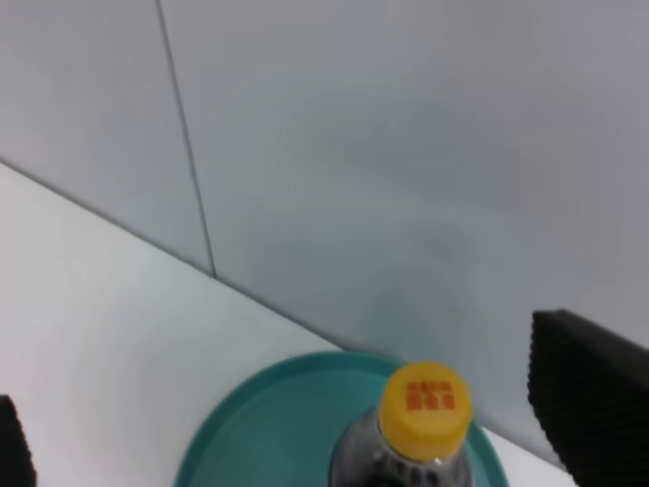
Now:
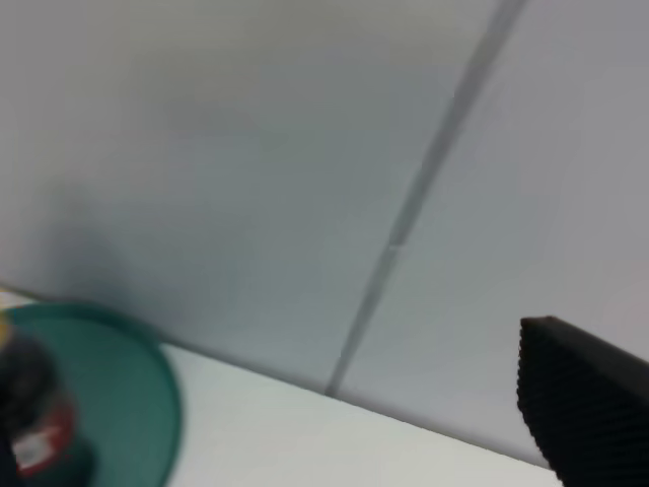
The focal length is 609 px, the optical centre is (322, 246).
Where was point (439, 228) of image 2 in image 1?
out of view
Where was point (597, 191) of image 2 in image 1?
out of view
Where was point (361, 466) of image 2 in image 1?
out of view
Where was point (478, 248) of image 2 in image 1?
out of view
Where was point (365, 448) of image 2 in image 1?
out of view
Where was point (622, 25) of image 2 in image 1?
out of view
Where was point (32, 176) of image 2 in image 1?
[368, 253]
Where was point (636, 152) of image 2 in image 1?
out of view
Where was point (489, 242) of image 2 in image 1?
out of view
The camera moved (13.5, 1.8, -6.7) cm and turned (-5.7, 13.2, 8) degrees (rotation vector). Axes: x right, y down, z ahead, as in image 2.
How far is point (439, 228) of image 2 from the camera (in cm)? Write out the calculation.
In image 1: out of view, so can't triangulate
Estimated depth: about 36.5 cm
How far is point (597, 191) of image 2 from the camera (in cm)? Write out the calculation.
In image 1: out of view, so can't triangulate
Estimated depth: about 32.5 cm
